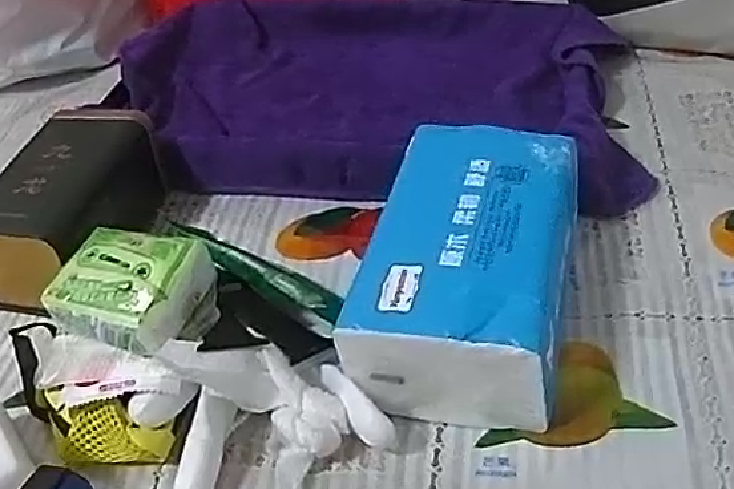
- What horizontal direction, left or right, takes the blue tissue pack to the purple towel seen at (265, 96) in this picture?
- Left.
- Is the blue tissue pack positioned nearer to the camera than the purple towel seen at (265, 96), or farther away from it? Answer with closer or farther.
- Closer.
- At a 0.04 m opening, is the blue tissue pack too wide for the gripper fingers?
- Yes.
